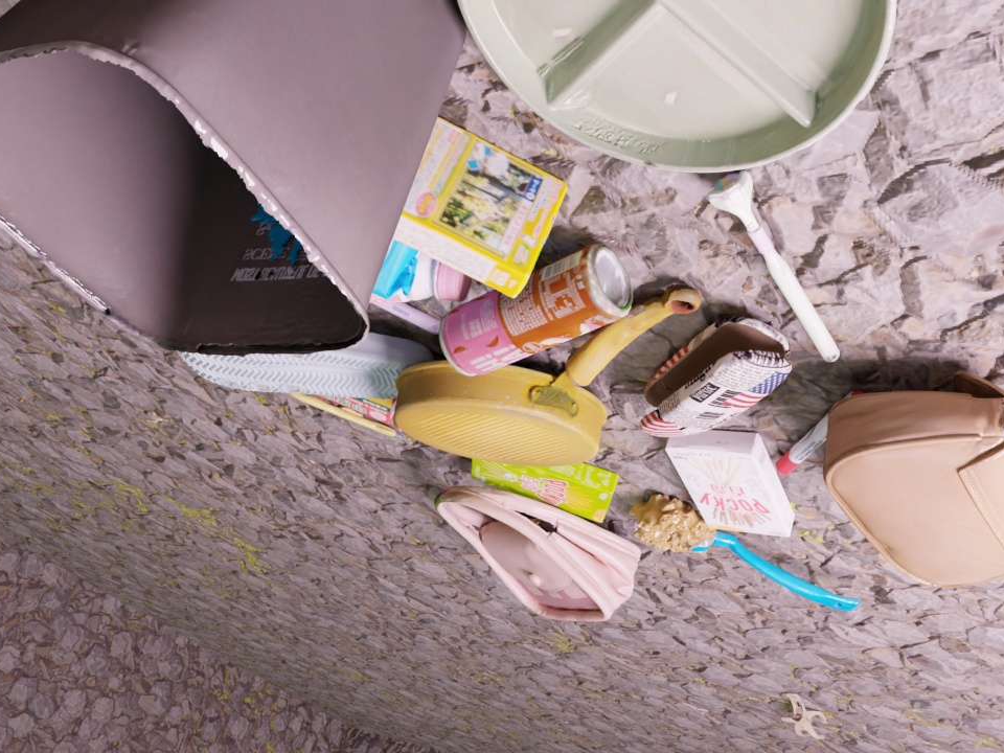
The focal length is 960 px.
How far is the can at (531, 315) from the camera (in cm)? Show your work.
Opposite edges: (444, 355), (625, 271)
Physical span parallel to the image plane: about 15.0 cm
Apparent span = sqrt((625 - 444)^2 + (355 - 271)^2) = 200 px
Distance from the camera = focal length * physical span / apparent span = 960 * 15.0 / 200 = 72.0 cm
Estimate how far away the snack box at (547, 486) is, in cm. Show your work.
Opposite edges: (472, 460), (609, 505)
Physical span parallel to the image plane: about 15.6 cm
Apparent span = sqrt((609 - 472)^2 + (505 - 460)^2) = 144 px
Distance from the camera = focal length * physical span / apparent span = 960 * 15.6 / 144 = 104.0 cm
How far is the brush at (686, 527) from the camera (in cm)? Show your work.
Opposite edges: (635, 524), (859, 601)
Physical span parallel to the image plane: about 24.9 cm
Apparent span = sqrt((859 - 635)^2 + (601 - 524)^2) = 237 px
Distance from the camera = focal length * physical span / apparent span = 960 * 24.9 / 237 = 100.9 cm
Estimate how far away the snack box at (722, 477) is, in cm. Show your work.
Opposite edges: (667, 441), (790, 534)
Physical span parallel to the image plane: about 14.6 cm
Apparent span = sqrt((790 - 667)^2 + (534 - 441)^2) = 154 px
Distance from the camera = focal length * physical span / apparent span = 960 * 14.6 / 154 = 91.0 cm
